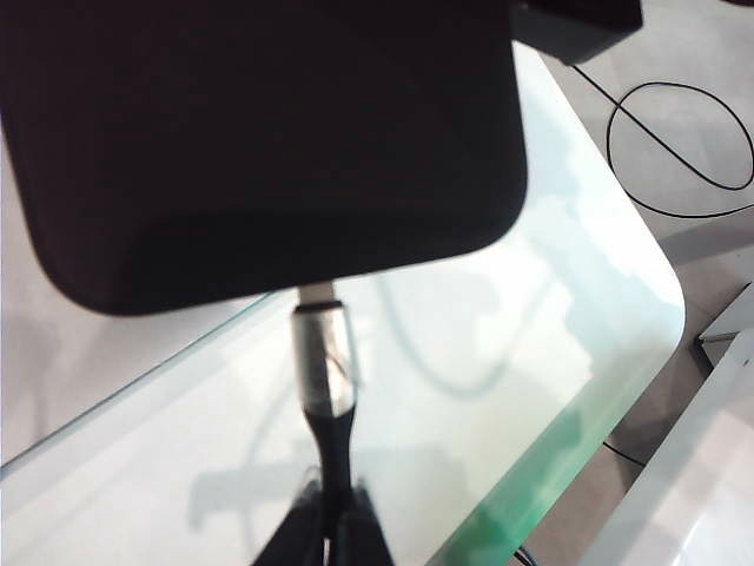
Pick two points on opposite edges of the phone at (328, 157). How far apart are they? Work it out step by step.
Real span ≈ 7.5 cm
Endpoints: (12, 157), (524, 157)
Apparent span = 524 − 12 = 512 px
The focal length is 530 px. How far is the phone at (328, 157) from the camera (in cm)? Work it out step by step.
Depth = focal length × real span ÷ apparent span = 530 × 7.5 ÷ 512 = 7.8 cm
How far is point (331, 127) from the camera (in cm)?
8.0
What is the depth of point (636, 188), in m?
1.402
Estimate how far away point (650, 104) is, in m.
1.520
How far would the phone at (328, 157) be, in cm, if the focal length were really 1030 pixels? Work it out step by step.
Depth = focal length × real span ÷ apparent span = 1030 × 7.5 ÷ 512 = 15.1 cm
